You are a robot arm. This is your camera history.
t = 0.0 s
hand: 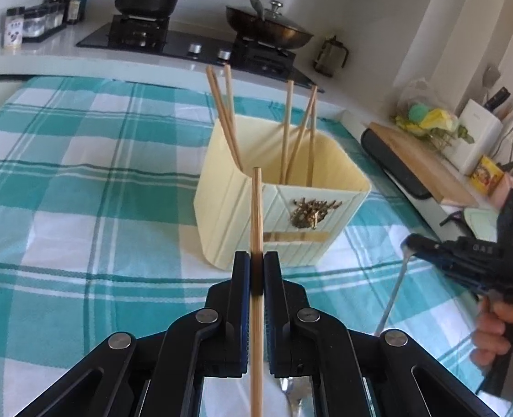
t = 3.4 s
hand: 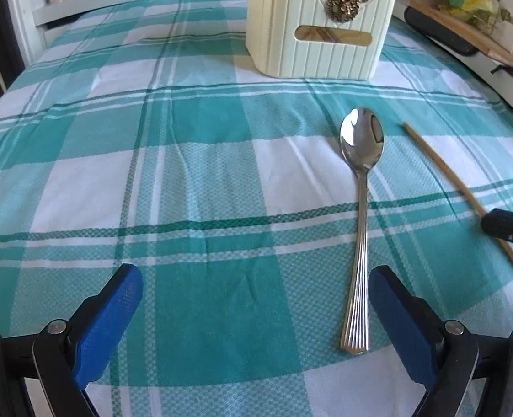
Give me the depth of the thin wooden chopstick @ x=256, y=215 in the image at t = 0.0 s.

Approximately 150 millimeters

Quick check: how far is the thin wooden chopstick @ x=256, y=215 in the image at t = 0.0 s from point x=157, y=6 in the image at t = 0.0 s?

Approximately 823 millimeters

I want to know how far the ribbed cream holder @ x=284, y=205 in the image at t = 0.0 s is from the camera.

Approximately 250 millimeters

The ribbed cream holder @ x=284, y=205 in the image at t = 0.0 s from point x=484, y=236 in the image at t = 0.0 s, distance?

Approximately 491 millimeters

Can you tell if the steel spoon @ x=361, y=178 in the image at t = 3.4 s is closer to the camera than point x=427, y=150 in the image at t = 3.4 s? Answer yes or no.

Yes

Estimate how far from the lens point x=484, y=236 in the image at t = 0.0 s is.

Approximately 443 millimeters

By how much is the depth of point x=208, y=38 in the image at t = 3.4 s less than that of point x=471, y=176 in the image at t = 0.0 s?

450 millimeters

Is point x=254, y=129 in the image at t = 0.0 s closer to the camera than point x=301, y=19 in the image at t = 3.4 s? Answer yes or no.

No

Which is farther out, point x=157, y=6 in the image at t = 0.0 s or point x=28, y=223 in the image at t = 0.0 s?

Point x=157, y=6 in the image at t = 0.0 s

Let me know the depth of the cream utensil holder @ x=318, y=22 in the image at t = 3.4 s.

Approximately 244 millimeters

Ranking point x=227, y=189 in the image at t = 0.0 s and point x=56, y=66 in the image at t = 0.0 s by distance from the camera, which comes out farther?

Point x=56, y=66 in the image at t = 0.0 s

